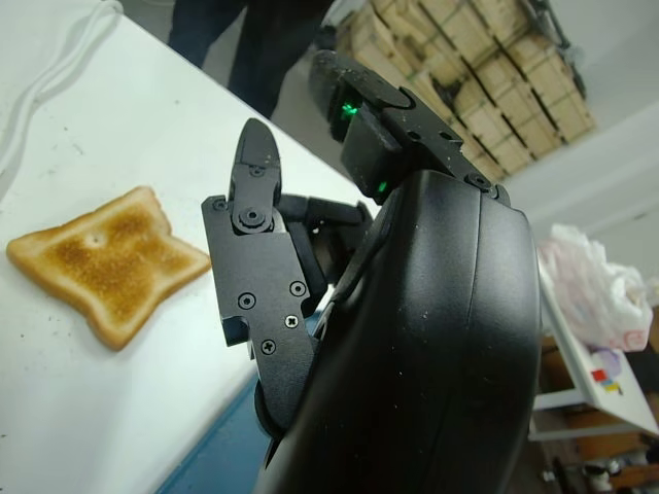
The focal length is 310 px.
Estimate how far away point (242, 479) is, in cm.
20.6
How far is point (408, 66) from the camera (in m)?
2.586
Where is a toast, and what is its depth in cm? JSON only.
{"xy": [108, 263], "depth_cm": 21.3}
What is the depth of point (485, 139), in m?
2.812
